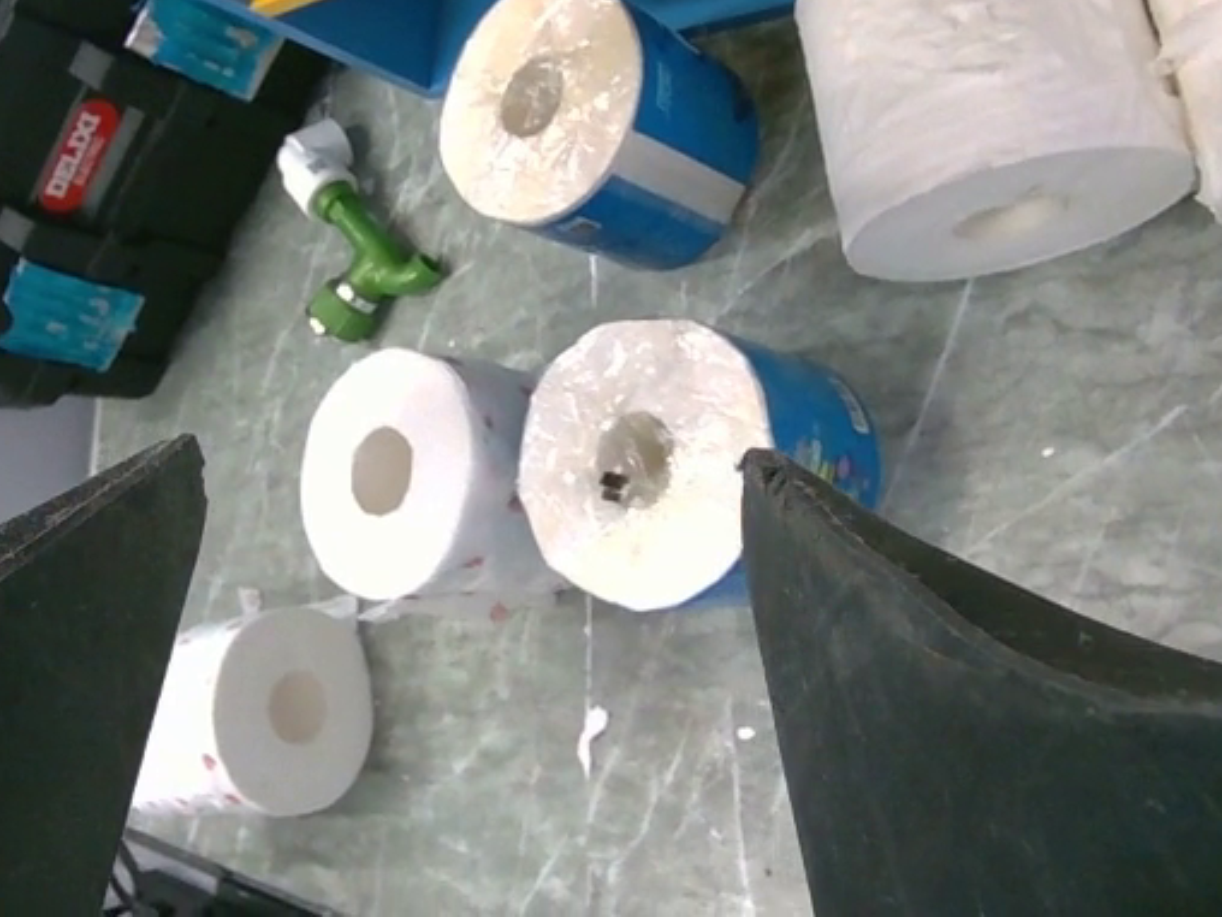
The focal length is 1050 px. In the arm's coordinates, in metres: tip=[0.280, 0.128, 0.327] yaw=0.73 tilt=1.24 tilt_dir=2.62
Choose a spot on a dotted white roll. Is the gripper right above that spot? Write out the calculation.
Dotted white roll: pixel (999, 111)
Where the gripper would land: (1085, 544)
Error right in the image ≈ 0.019 m (as if seen from straight overhead; perspective puts the point's pixel left of the landing spot)
Error up in the image ≈ 0.123 m
Image right, in the arm's axes = (cos(yaw), sin(yaw)) = (cos(0.73), sin(0.73)) = (0.745, 0.667)
Image up, in the arm's axes = (-sin(yaw), cos(yaw)) = (-0.667, 0.745)
Move = error right × image right + error up × image up = 0.019 × (0.745, 0.667) + 0.123 × (-0.667, 0.745) = (-0.068, 0.104) m
Target = tip + move = (0.280, 0.128) + (-0.068, 0.104) = (0.212, 0.232) m
Distance to move = √((-0.068)² + 0.104²) = 0.124 m
Lined up (within 0.02 m)? 0.124 ≥ 0.02, so no
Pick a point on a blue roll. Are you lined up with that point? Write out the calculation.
Blue roll: pixel (595, 135)
Where the gripper would land: (1085, 544)
Error right in the image ≈ -0.132 m
Error up in the image ≈ 0.161 m
Image right, in the arm's axes = (cos(yaw), sin(yaw)) = (cos(0.73), sin(0.73)) = (0.745, 0.667)
Image up, in the arm's axes = (-sin(yaw), cos(yaw)) = (-0.667, 0.745)
Move = error right × image right + error up × image up = -0.132 × (0.745, 0.667) + 0.161 × (-0.667, 0.745) = (-0.206, 0.032) m
Target = tip + move = (0.280, 0.128) + (-0.206, 0.032) = (0.074, 0.160) m
Distance to move = √((-0.206)² + 0.032²) = 0.208 m
Lined up (within 0.02 m)? 0.208 ≥ 0.02, so no
